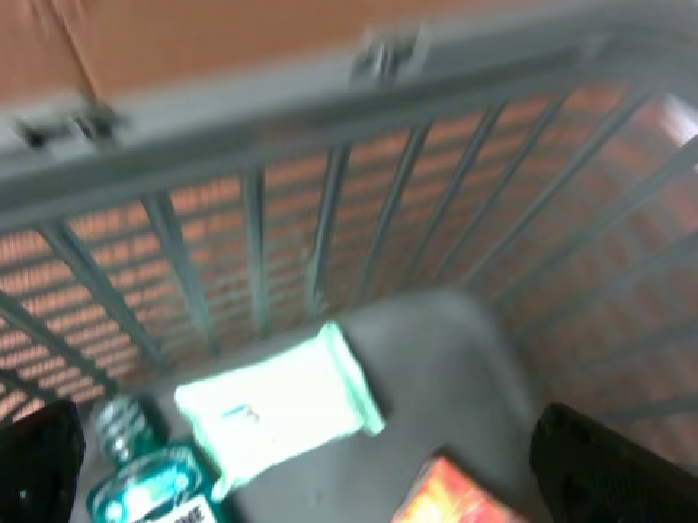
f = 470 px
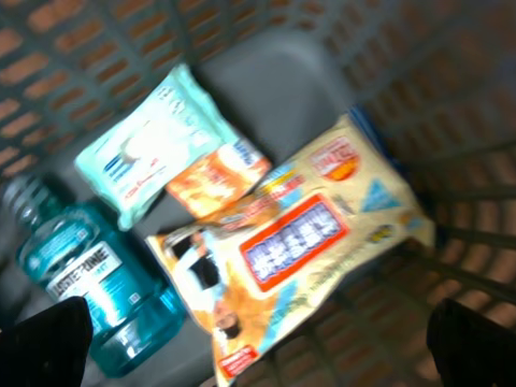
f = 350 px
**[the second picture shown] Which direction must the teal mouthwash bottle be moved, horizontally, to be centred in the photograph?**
right

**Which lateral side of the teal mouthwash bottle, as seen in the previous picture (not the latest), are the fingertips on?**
right

